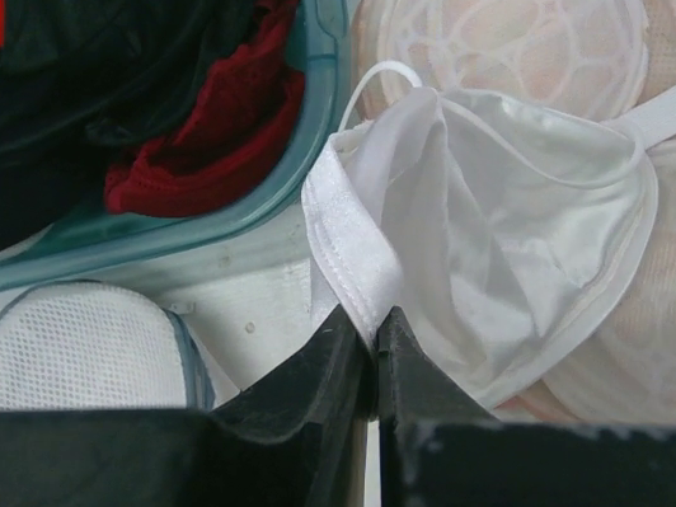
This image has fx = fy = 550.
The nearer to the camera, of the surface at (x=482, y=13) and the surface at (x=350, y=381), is the surface at (x=350, y=381).
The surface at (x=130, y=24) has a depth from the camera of 300 millimeters.
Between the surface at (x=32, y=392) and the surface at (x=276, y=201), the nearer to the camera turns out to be the surface at (x=276, y=201).
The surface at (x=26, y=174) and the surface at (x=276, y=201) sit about 134 millimeters from each other.
